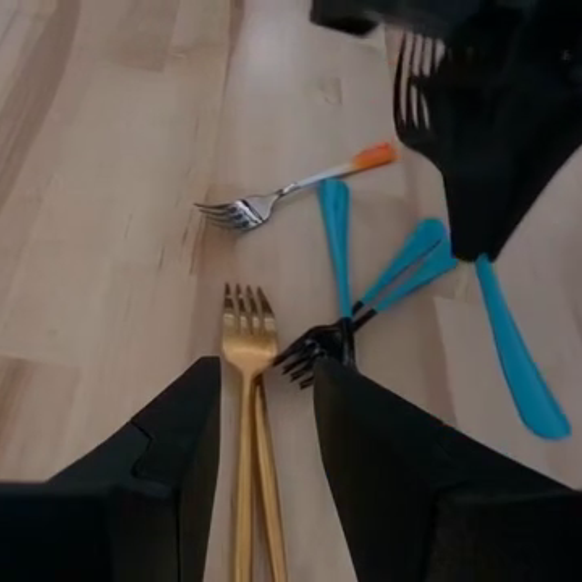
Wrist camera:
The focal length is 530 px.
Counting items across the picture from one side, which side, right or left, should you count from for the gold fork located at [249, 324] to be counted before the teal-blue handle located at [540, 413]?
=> left
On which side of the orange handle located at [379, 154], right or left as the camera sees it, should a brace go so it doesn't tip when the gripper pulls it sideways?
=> left
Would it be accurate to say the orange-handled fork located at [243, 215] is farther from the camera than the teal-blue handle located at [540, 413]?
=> yes
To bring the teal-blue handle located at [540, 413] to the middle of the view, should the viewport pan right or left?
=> right
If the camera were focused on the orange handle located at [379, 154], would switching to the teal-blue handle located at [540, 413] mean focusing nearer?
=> yes
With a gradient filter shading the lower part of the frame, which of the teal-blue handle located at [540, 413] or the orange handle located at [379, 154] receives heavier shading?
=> the teal-blue handle
